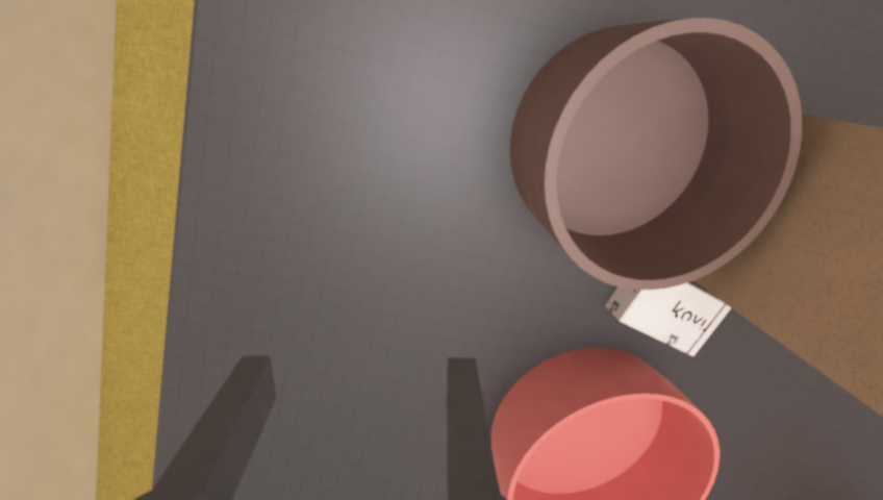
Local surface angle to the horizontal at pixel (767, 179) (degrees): 89 deg
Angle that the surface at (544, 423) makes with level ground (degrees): 89 deg
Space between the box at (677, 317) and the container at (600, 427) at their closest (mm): 17 millimetres
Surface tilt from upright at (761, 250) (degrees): 0 deg
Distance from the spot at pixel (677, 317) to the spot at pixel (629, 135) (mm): 101 millimetres
